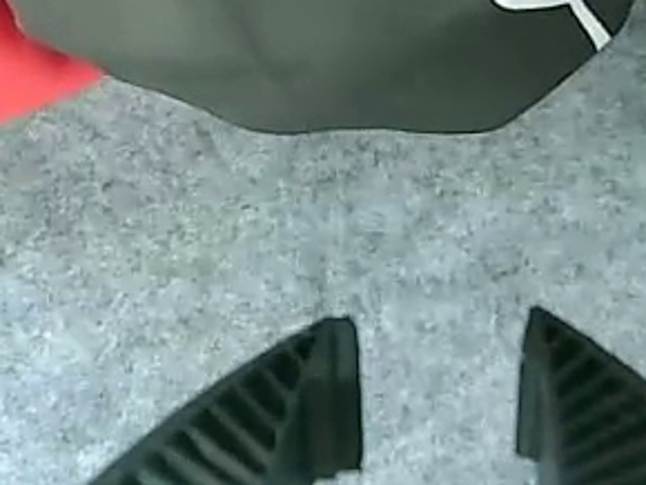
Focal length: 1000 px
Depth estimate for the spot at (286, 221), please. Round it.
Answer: 9 inches
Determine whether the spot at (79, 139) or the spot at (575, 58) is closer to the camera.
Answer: The spot at (575, 58)
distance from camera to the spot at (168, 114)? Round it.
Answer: 9 inches
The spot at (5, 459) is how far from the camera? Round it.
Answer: 10 inches
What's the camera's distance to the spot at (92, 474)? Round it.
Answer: 10 inches
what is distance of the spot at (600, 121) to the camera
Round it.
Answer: 9 inches
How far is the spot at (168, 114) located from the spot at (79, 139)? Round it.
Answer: 1 inch
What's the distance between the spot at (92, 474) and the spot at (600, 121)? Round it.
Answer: 6 inches
